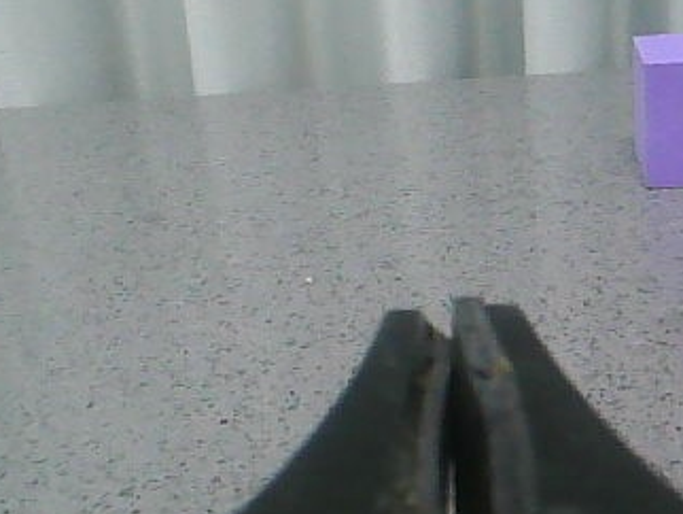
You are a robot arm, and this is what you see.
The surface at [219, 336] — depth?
The depth of the surface at [219, 336] is 387 mm.
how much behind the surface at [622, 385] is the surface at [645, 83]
From the viewpoint, the surface at [645, 83] is farther than the surface at [622, 385] by approximately 130 mm.
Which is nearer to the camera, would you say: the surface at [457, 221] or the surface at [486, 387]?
Of the surface at [457, 221] and the surface at [486, 387], the camera is closer to the surface at [486, 387].
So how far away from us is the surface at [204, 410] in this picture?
The surface at [204, 410] has a depth from the camera of 341 mm.
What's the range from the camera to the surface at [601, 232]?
The surface at [601, 232] has a depth from the camera of 432 mm.
